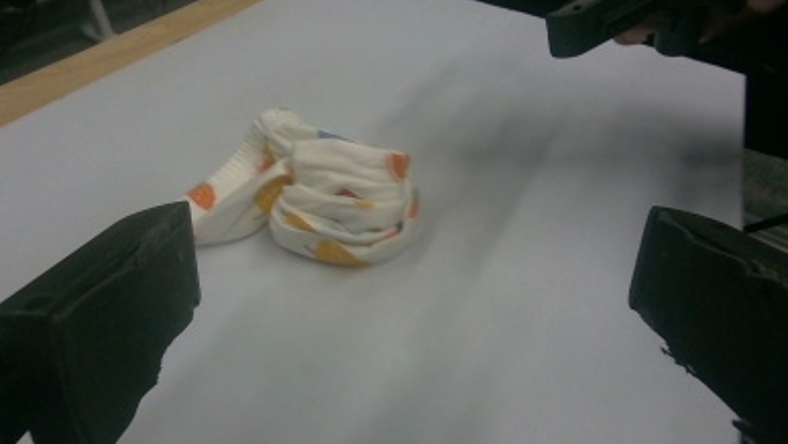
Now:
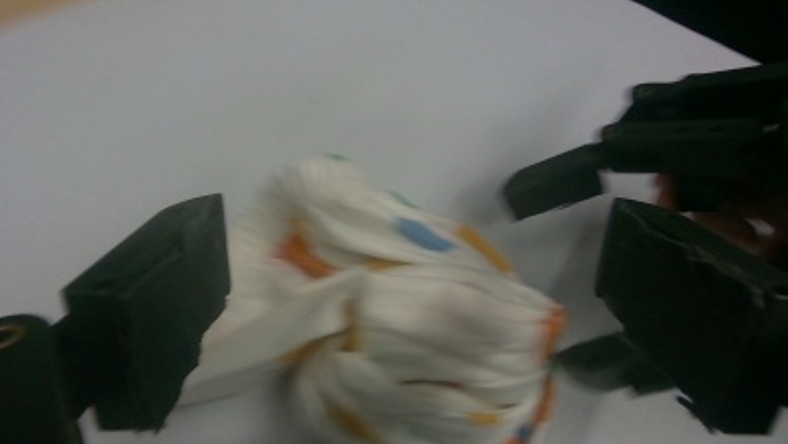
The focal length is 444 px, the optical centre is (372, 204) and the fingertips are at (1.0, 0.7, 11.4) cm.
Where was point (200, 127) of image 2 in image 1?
[209, 117]
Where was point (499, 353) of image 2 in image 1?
[365, 168]
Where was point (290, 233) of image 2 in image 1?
[263, 158]
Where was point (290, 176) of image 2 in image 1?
[258, 121]
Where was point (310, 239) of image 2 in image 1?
[273, 154]
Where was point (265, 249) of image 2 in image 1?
[249, 170]
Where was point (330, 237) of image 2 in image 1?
[283, 149]
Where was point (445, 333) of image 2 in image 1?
[333, 160]
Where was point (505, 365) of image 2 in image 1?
[370, 175]
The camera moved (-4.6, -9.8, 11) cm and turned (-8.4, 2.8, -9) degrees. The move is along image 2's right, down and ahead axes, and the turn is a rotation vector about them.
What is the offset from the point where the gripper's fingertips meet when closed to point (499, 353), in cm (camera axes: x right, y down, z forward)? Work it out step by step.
Same point in image 1: (365, 168)
Lens distortion: small
Without the rotation = (365, 168) rotated by (8.4, -2.8, 9) degrees = (354, 99)
Disparity in y = 99 − 353 = -254 px
Pixels from centre = 99 − 204 = -105 px
Depth = (focal length × move down − pixels from centre × move ahead) ÷ disparity = (444 × (-9.8) − (-105) × 11) ÷ (-254) = (-4351.2 − (-1155)) ÷ (-254) = -3196.2 ÷ (-254) = 12.6 cm
Right of the camera = (x − centre x) × depth ÷ focal length = (499 − 372) × 12.6 ÷ 444 = 3.6 cm
Down from the camera = (y − centre y) × depth ÷ focal length = (353 − 204) × 12.6 ÷ 444 = 4.2 cm
From the fingertips = (right, down, depth) − fingertips = (3.6, 4.2, 12.6) − (1.0, 0.7, 11.4) = (2.6, 3.5, 1.2) cm
Between the fingers? no
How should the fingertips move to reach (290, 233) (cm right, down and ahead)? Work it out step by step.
Same point in image 1: (263, 158)
Lens distortion: small
Without the rotation = (263, 158) rotated by (8.4, -2.8, 9) degrees = (250, 71)
Disparity in y = 71 − 233 = -162 px
Pixels from centre = 71 − 204 = -133 px
Depth = (focal length × move down − pixels from centre × move ahead) ÷ disparity = (444 × (-9.8) − (-133) × 11) ÷ (-162) = (-4351.2 − (-1463)) ÷ (-162) = -2888.2 ÷ (-162) = 17.8 cm
Right of the camera = (x − centre x) × depth ÷ focal length = (290 − 372) × 17.8 ÷ 444 = -3.3 cm
Down from the camera = (y − centre y) × depth ÷ focal length = (233 − 204) × 17.8 ÷ 444 = 1.2 cm
From the fingertips = (right, down, depth) − fingertips = (-3.3, 1.2, 17.8) − (1.0, 0.7, 11.4) = (-4.3, 0.5, 6.4) cm
Between the fingers? no
